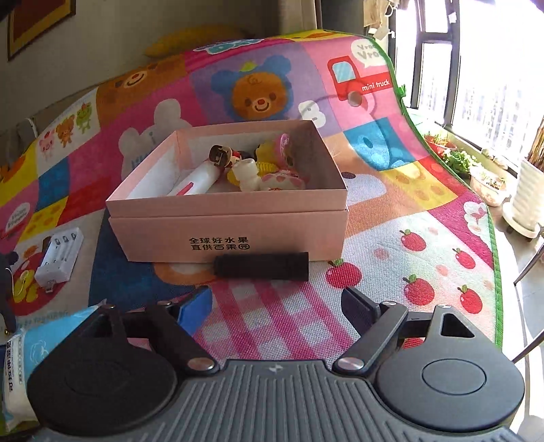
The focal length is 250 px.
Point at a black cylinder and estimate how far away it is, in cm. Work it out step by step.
Position in the image: (262, 266)
Endpoints: (213, 266), (308, 266)
Span in the image = 308 - 213 = 95 px
True span: about 7.6 cm
Depth = focal length * true span / span in the image = 250 * 7.6 / 95 = 20.0 cm
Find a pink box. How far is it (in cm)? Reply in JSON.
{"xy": [235, 235], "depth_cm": 19.1}
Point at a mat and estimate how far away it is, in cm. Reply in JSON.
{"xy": [391, 245], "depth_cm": 22.3}
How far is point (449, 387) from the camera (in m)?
0.04
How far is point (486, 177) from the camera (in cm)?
125.6
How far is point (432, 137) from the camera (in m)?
1.85
